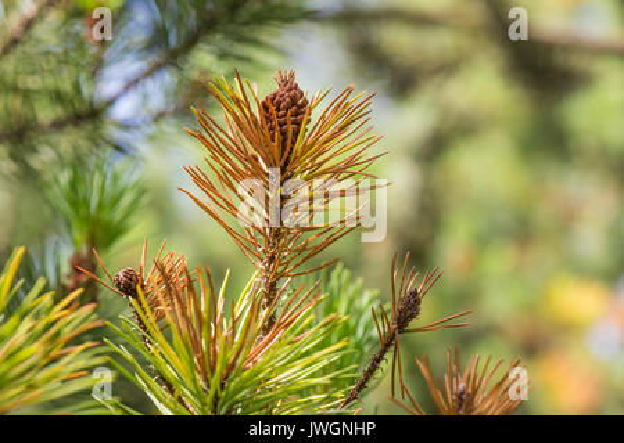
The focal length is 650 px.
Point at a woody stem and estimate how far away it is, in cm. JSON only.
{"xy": [370, 368], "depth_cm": 27.1}
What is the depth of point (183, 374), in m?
0.24
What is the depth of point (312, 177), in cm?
27.7
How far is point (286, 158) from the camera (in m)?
0.27
